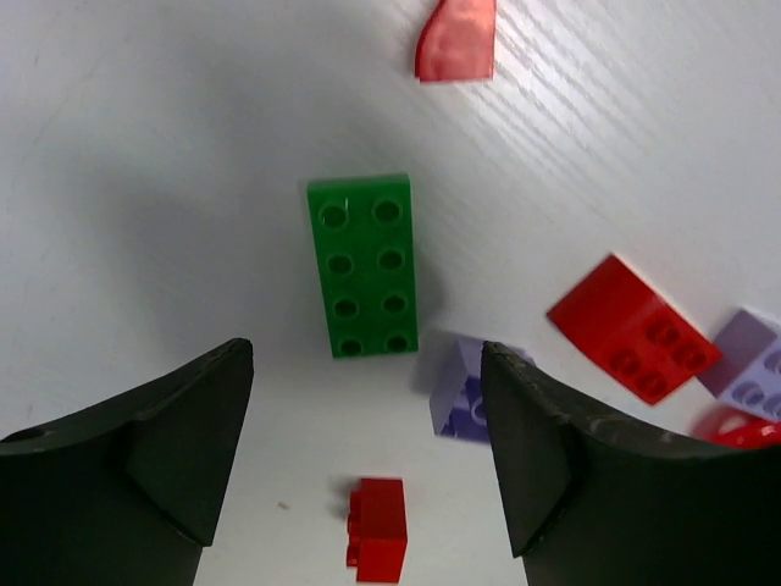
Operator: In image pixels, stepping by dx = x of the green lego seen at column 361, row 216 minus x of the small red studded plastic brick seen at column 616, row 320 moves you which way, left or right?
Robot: left
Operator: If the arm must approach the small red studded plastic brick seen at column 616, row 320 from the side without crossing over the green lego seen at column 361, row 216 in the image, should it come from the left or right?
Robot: right
